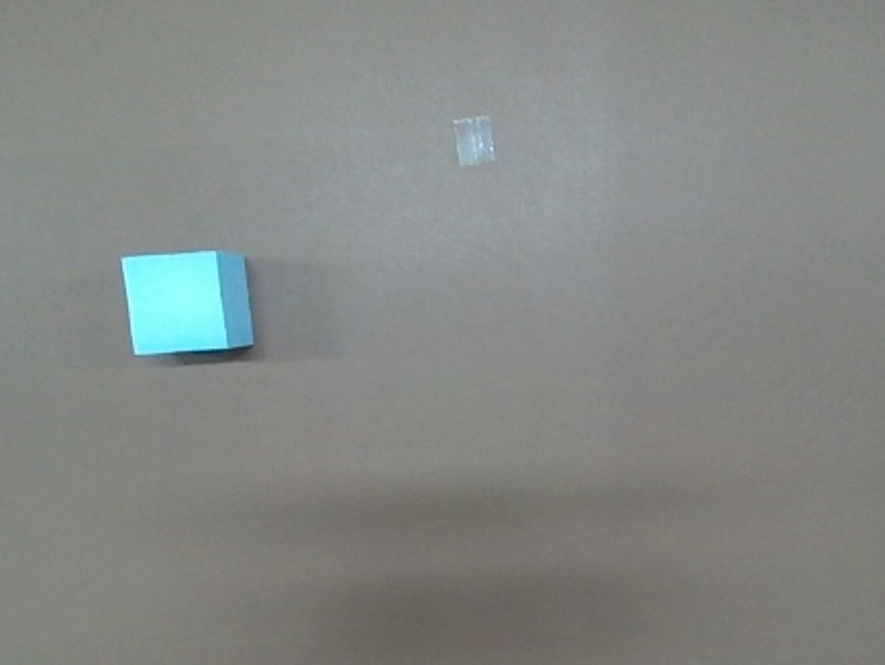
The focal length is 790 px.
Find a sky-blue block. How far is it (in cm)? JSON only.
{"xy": [184, 304], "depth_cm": 49.6}
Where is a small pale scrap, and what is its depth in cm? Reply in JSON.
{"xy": [474, 143], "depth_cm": 52.2}
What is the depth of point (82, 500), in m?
0.570
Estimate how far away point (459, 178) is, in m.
0.527
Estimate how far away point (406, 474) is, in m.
0.565
